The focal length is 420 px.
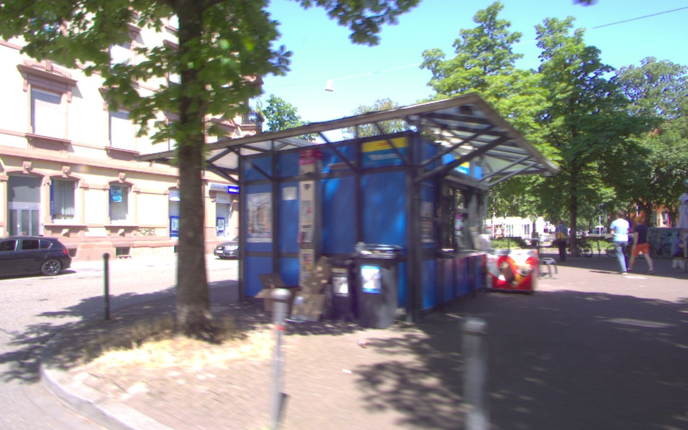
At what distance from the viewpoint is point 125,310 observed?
7.29 meters

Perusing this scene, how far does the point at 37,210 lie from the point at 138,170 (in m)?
5.13

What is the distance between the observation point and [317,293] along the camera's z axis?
6.18m

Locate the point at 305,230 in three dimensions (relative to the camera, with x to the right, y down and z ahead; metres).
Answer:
(-0.62, 0.24, 6.79)

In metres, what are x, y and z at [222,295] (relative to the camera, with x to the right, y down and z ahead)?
(-2.57, 1.64, 8.80)

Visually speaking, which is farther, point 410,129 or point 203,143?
point 410,129

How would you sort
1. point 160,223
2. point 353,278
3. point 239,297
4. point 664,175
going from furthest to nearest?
1. point 664,175
2. point 160,223
3. point 239,297
4. point 353,278

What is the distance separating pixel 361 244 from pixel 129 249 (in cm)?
1949

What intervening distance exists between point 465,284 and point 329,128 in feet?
13.9

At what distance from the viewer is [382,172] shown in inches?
249

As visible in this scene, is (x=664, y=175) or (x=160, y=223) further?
(x=664, y=175)

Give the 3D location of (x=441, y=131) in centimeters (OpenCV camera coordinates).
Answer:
(174, -143, 754)

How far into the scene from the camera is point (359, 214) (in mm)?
6443

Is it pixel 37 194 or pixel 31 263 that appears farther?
pixel 37 194

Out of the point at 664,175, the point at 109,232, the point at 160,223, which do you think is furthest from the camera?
the point at 664,175

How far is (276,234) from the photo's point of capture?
747 cm

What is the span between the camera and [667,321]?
6.31 metres

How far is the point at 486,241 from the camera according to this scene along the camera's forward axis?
27.4 feet

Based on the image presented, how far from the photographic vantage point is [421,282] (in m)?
5.86

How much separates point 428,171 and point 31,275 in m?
15.0

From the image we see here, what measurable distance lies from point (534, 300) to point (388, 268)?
4.10m

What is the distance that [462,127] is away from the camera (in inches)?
257

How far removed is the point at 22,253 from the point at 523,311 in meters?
15.7
